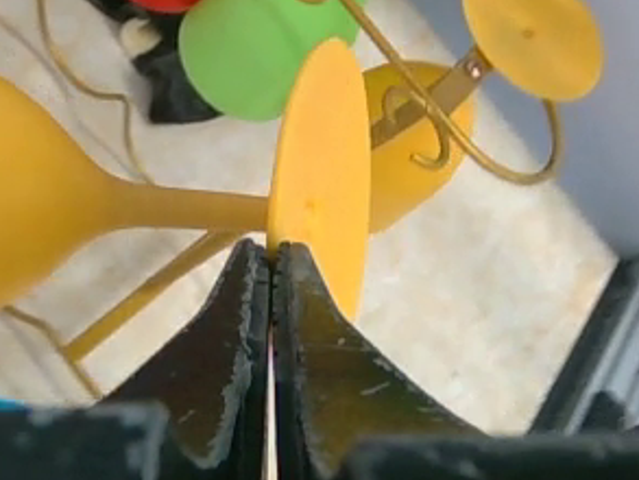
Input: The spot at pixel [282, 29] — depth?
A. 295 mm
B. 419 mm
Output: B.
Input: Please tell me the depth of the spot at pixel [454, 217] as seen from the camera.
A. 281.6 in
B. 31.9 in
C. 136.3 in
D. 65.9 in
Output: B.
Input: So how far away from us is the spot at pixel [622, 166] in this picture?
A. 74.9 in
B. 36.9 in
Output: B.
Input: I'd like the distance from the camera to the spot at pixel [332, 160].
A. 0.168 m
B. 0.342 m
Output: A.
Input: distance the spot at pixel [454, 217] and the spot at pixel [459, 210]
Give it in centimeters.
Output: 1.0 cm.
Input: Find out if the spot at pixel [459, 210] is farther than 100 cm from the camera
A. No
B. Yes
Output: A.
